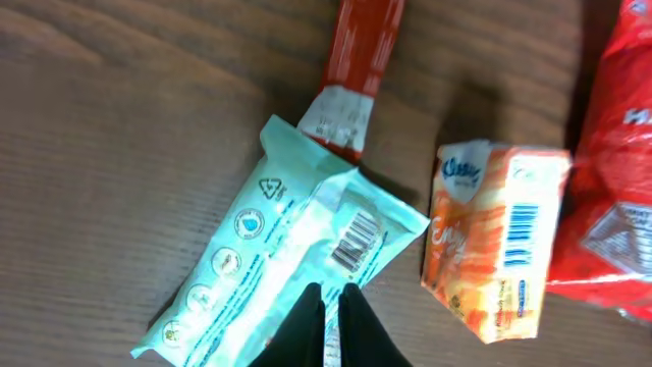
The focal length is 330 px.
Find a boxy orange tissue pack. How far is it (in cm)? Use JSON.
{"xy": [497, 237], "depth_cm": 12.1}
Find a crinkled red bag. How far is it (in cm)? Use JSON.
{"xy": [616, 174], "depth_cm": 13.9}
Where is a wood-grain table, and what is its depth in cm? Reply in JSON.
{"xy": [123, 133], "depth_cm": 15.1}
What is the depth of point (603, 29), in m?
0.165
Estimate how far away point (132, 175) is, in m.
0.154
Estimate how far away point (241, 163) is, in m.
0.158
